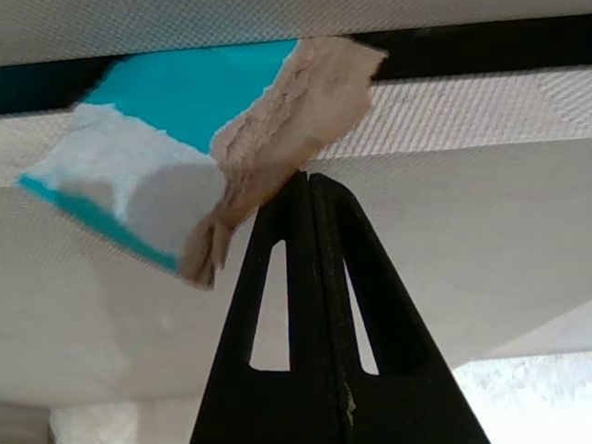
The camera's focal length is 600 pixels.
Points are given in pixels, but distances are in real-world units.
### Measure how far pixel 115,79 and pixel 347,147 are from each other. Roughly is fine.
Approx. 4 centimeters

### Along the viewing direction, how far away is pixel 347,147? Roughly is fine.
Approx. 11 centimeters

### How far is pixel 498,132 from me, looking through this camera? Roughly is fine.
Approx. 11 centimeters

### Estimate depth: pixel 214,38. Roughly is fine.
Approx. 10 centimeters

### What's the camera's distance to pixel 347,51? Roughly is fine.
Approx. 10 centimeters

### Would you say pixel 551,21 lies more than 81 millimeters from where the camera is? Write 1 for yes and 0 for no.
1

